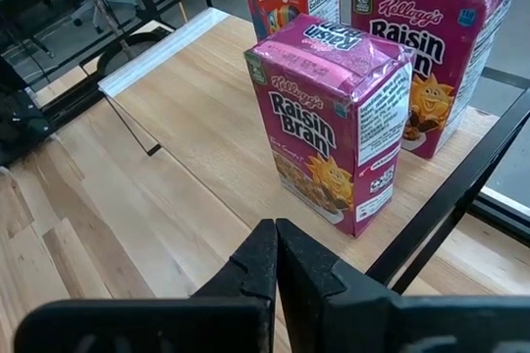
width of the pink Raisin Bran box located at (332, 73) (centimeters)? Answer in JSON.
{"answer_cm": 8.0}
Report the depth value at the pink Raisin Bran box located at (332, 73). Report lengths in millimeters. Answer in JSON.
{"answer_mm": 136}
